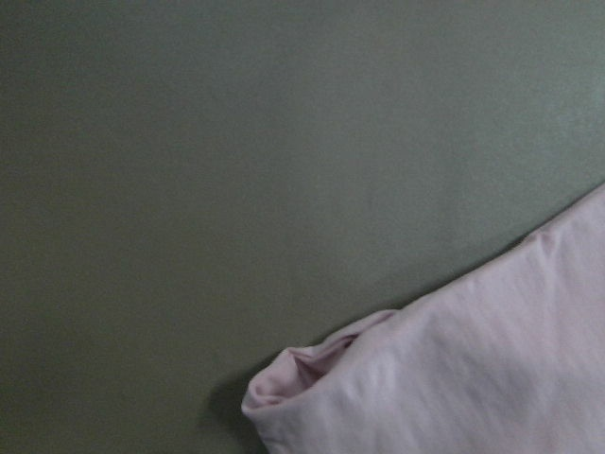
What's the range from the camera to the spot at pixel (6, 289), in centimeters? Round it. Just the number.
16

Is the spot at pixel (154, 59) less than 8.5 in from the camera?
Yes

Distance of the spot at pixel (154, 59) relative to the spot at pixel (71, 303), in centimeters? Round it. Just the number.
10

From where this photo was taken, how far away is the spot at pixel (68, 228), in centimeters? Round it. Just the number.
16

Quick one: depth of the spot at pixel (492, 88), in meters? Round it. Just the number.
0.17

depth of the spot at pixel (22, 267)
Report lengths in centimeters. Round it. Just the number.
16

